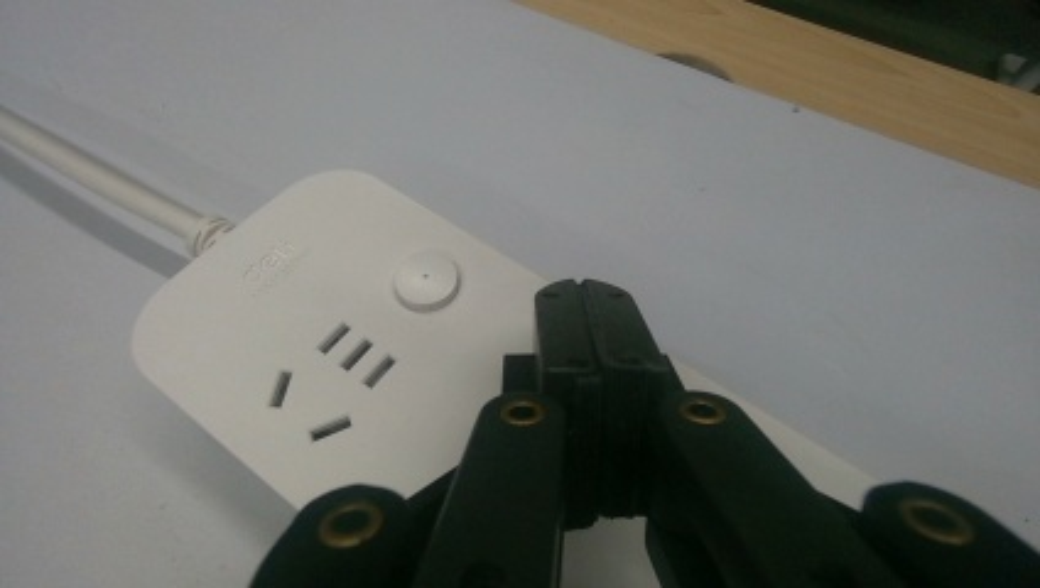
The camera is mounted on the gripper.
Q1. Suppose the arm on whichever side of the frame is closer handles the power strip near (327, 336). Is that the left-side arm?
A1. yes

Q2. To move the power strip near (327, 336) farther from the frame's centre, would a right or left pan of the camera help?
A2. right

